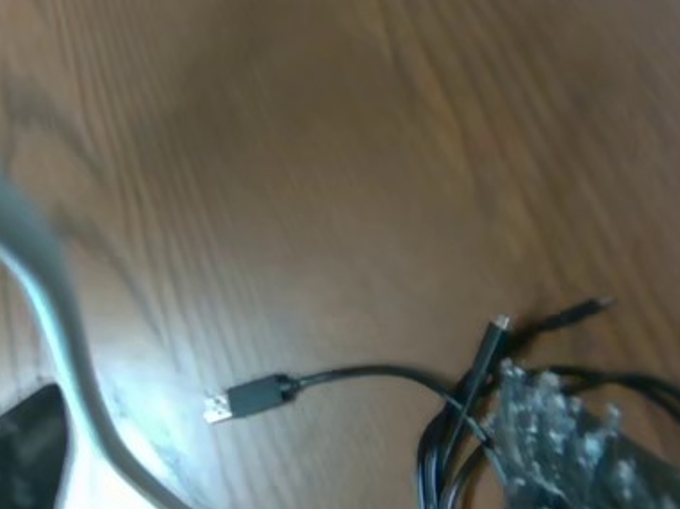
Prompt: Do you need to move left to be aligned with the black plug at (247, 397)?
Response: Yes.

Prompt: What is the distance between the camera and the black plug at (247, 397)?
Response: Approximately 286 millimeters.

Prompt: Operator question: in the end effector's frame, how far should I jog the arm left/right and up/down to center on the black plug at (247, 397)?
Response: Left: 12 millimeters; down: 122 millimeters.

